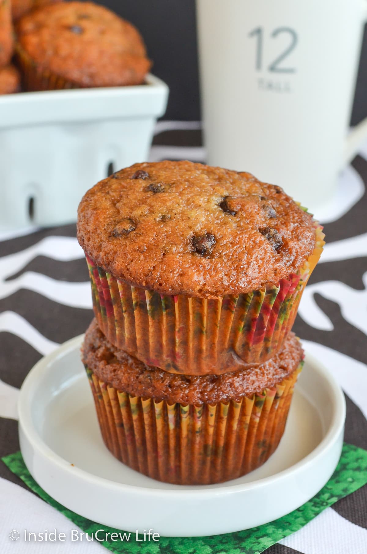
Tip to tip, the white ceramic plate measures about 0.10 m.
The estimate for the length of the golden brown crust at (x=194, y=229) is 0.07 m.
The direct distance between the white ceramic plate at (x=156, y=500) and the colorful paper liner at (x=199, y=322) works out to 0.05 m.
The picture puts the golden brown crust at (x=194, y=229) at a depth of 0.27 m.
